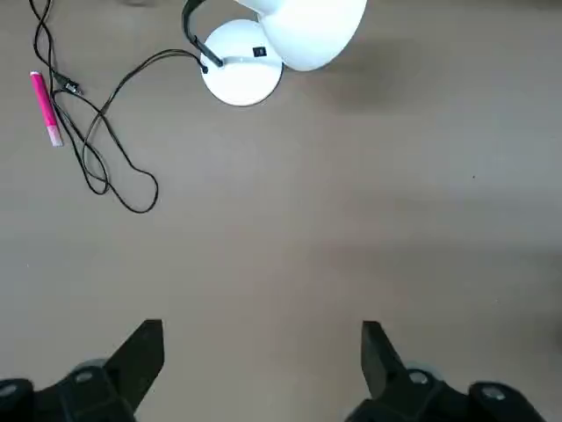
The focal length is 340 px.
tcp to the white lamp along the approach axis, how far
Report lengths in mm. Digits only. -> 170
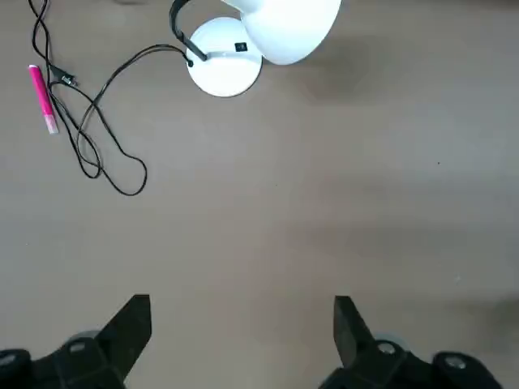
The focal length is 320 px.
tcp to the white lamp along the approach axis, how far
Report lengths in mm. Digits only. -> 170
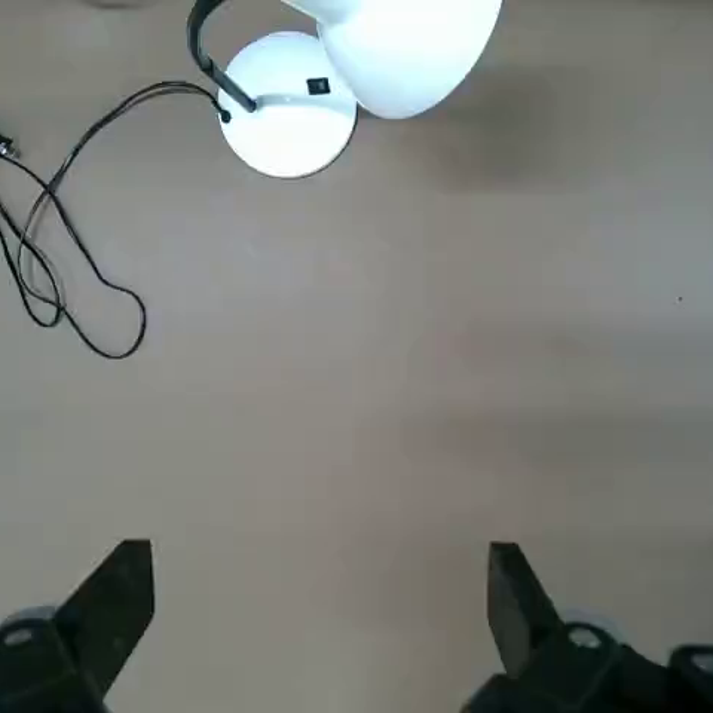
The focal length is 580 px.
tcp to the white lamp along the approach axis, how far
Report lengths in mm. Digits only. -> 170
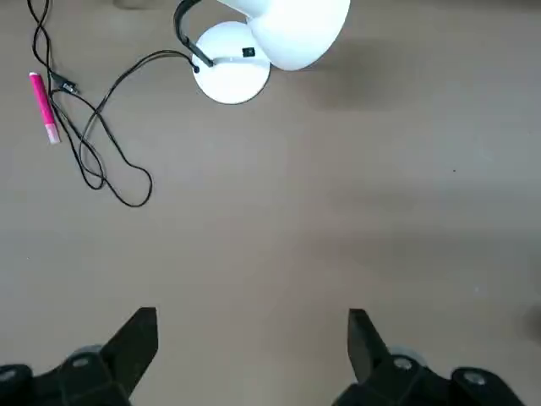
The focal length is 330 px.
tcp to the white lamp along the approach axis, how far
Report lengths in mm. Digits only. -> 171
